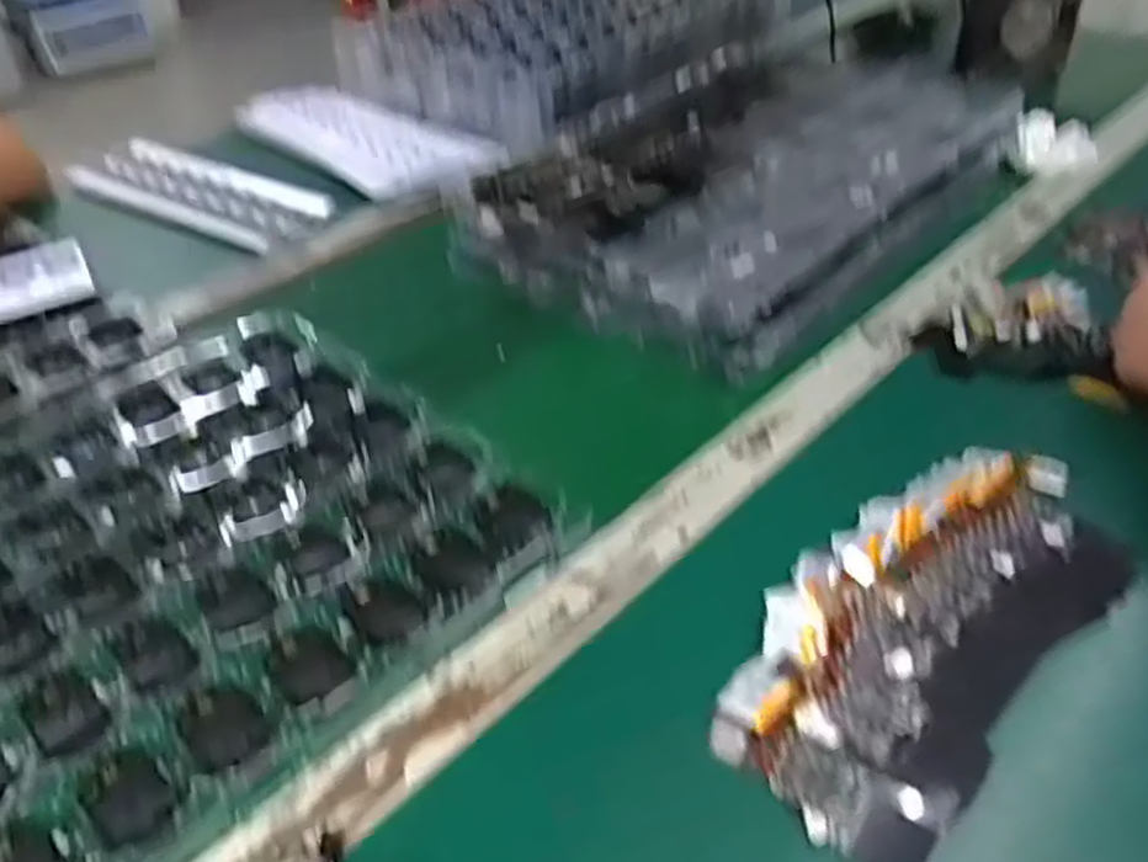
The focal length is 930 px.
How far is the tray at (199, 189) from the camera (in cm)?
90.3
